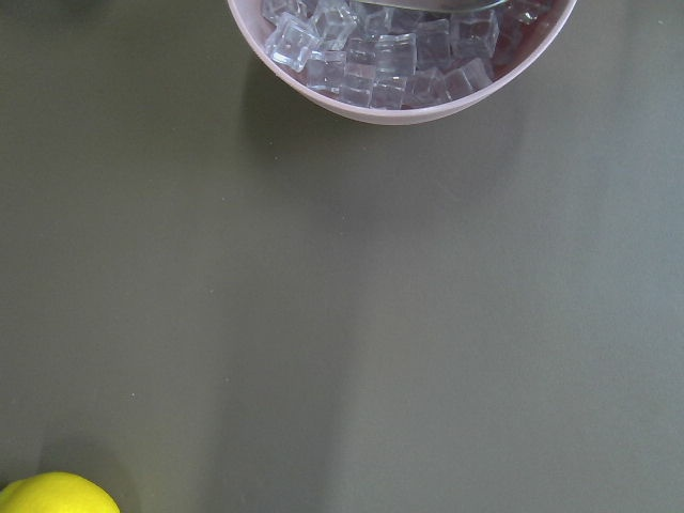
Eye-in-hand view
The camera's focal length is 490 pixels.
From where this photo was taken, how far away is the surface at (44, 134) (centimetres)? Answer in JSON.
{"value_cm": 38}
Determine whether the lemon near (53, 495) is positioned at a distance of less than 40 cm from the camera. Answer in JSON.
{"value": true}
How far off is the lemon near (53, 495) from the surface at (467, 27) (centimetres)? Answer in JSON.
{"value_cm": 39}
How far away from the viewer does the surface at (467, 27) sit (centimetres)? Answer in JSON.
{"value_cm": 29}
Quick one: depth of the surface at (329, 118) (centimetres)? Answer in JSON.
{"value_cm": 36}
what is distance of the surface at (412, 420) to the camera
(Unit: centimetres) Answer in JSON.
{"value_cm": 34}
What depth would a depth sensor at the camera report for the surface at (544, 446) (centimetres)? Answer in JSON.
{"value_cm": 33}
